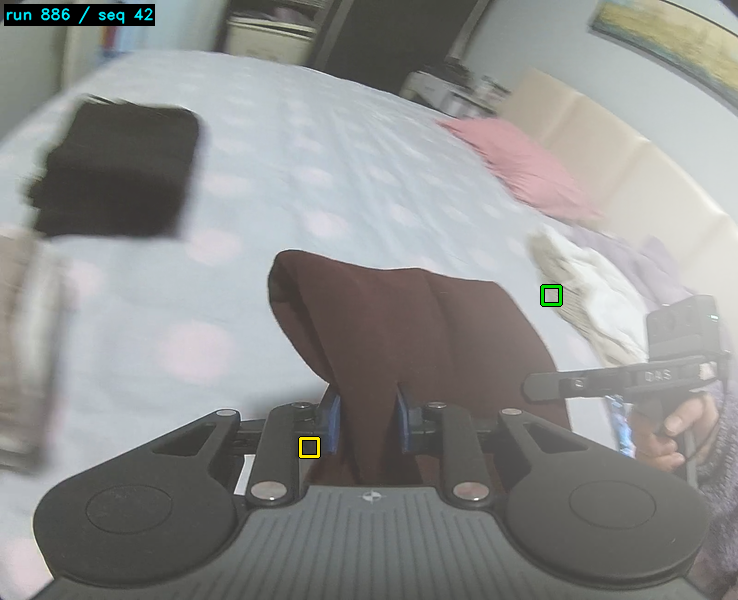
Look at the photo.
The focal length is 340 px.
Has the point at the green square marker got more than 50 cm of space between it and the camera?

Yes

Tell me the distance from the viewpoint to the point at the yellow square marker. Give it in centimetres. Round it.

9

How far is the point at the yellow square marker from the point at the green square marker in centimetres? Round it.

72

